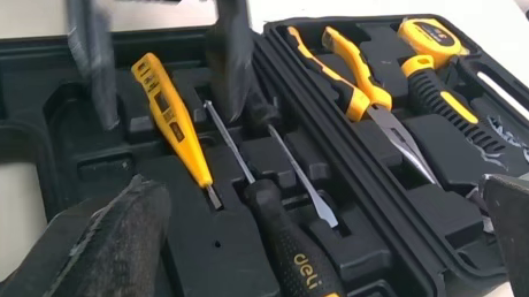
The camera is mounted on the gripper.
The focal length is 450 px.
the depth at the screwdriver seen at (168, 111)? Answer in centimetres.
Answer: 24.3cm
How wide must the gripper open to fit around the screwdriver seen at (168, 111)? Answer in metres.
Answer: 0.015m
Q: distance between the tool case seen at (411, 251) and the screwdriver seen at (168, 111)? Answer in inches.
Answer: 5.7in
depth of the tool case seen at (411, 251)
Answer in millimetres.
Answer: 208mm
